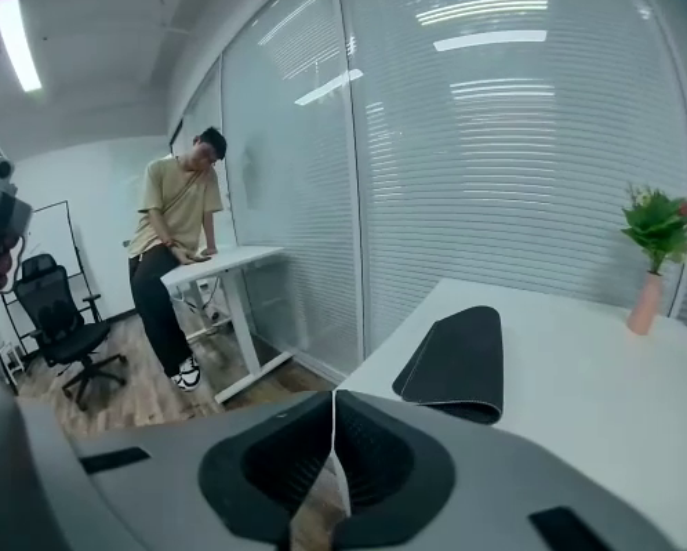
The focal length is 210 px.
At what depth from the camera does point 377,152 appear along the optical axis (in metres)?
0.710

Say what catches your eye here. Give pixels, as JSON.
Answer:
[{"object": "black office chair", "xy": [64, 326]}, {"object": "strip light", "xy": [17, 42]}]

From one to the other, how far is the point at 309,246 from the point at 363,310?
42.3cm

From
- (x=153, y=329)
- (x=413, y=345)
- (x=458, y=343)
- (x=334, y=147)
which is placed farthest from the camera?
(x=153, y=329)

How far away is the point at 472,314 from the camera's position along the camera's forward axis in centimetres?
34.5

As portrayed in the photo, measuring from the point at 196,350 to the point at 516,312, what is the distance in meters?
2.168

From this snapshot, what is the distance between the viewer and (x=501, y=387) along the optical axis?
182mm

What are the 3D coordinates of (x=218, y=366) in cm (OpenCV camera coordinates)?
(-96.1, 69.3, 137.2)

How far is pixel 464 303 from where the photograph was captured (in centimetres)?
47.2

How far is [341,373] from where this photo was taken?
117.6cm

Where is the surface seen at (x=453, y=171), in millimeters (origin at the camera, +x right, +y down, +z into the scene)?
(342, -326, 579)

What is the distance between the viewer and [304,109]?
84.5cm

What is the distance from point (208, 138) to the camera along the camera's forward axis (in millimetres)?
1040

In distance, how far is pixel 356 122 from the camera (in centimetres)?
71.3

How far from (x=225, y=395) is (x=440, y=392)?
1.296 meters

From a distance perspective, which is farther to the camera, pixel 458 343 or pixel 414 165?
pixel 414 165

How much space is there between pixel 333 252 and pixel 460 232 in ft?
1.807

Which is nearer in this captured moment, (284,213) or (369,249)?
(369,249)
